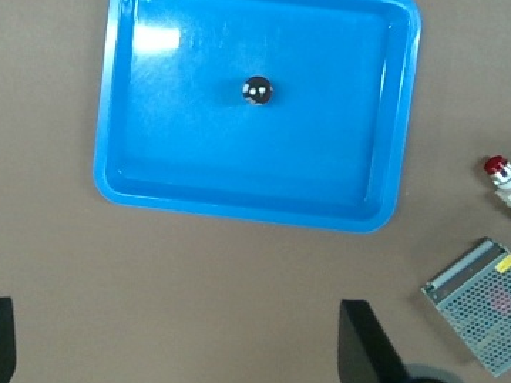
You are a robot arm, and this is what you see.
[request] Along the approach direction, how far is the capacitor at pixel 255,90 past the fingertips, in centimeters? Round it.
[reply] That'd be 41 centimeters.
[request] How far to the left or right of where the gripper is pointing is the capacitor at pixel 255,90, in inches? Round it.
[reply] For the capacitor at pixel 255,90: 2 inches right.
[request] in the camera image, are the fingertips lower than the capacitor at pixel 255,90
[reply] Yes.
